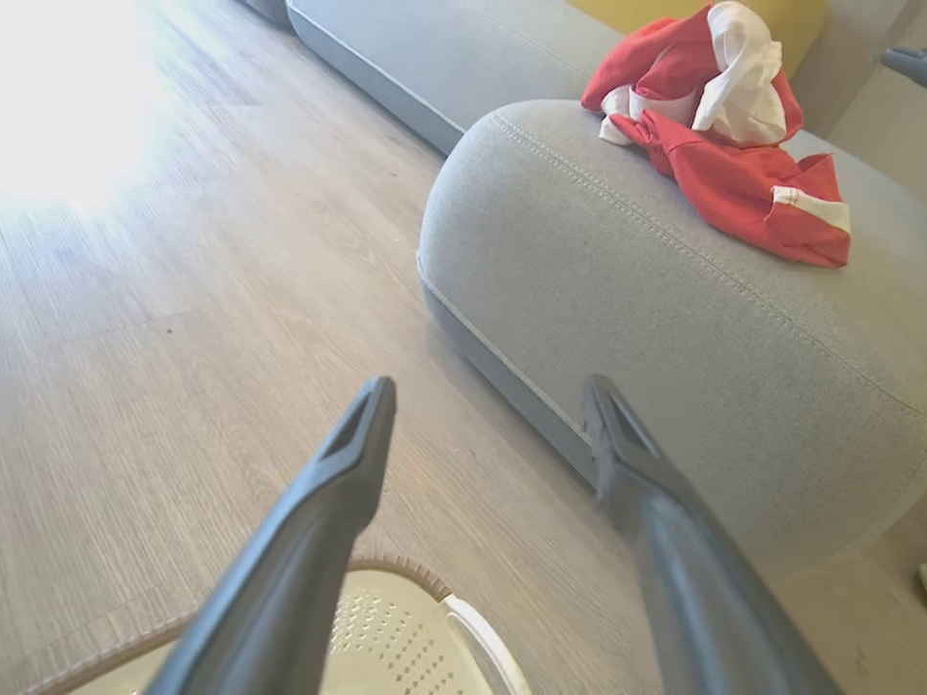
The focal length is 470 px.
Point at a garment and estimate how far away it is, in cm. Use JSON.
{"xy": [688, 88], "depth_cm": 41.0}
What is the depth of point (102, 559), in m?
0.390
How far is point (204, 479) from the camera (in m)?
0.465
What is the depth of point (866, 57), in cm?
130.5
